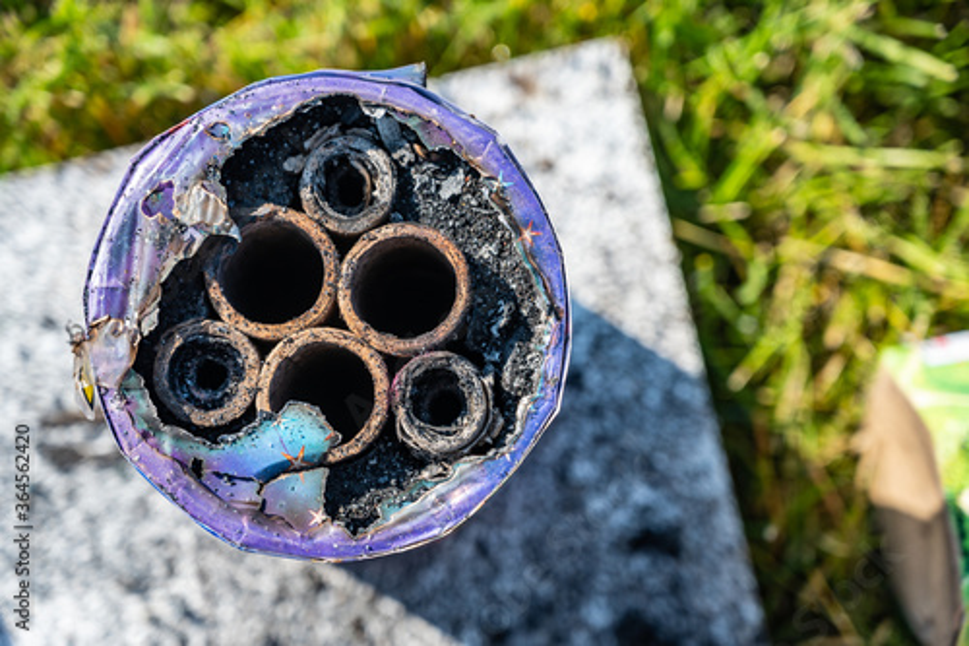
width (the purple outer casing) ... 3.8 in
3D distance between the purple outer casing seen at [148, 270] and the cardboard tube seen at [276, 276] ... 1.6 in
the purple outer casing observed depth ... 9.8 in
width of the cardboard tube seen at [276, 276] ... 1.0 in
